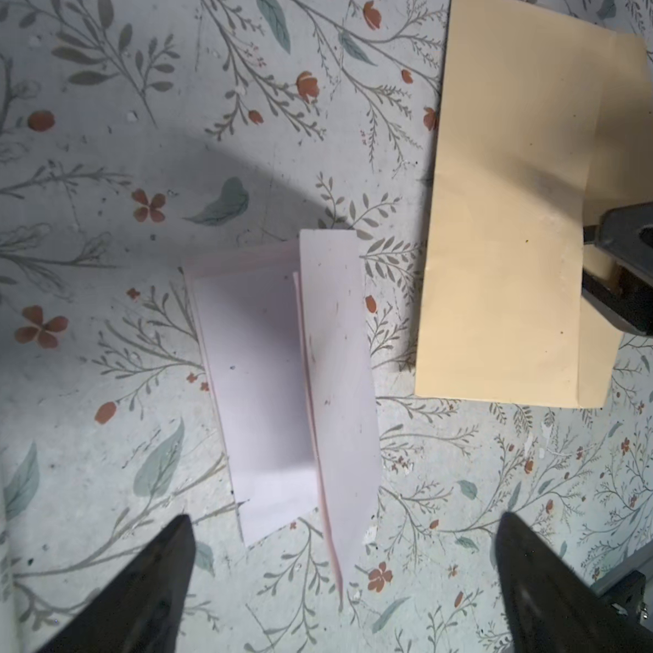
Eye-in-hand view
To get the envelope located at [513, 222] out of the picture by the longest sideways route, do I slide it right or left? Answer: Left.
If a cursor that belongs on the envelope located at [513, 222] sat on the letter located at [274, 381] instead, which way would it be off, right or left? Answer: Left.
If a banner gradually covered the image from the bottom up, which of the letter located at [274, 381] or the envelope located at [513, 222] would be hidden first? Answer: The letter.
